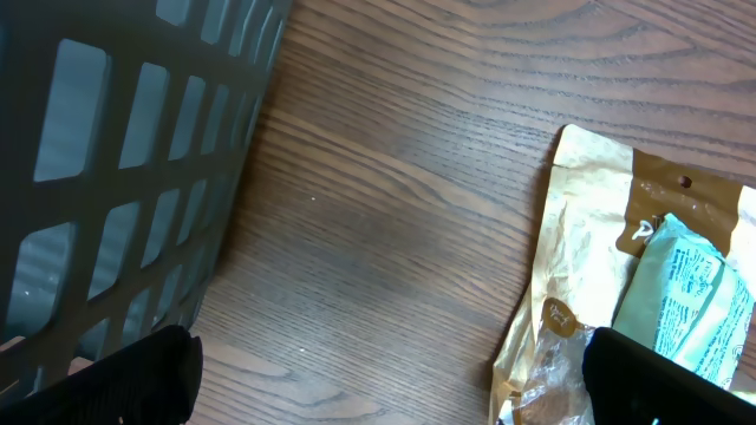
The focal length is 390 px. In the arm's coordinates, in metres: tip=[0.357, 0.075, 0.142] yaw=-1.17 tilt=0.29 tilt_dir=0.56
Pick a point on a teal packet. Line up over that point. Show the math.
Teal packet: pixel (686, 307)
Spot straight below the gripper: (388, 227)
Error right in the image: about 0.154 m
Error up in the image: about -0.027 m
Image right, in the arm's axes = (cos(yaw), sin(yaw)) = (cos(-1.17), sin(-1.17)) = (0.390, -0.921)
Image up, in the arm's axes = (-sin(yaw), cos(yaw)) = (0.921, 0.390)
Move = error right * image right + error up * image up = 0.154 * (0.390, -0.921) + (-0.027) * (0.921, 0.390) = (0.035, -0.152) m
New position = tip + move = (0.357, 0.075) + (0.035, -0.152) = (0.392, -0.077) m
Distance to move = sqrt(0.035^2 + (-0.152)^2) = 0.156 m
Lined up to begin with (within 0.02 m)? 0.156 >= 0.02, so no
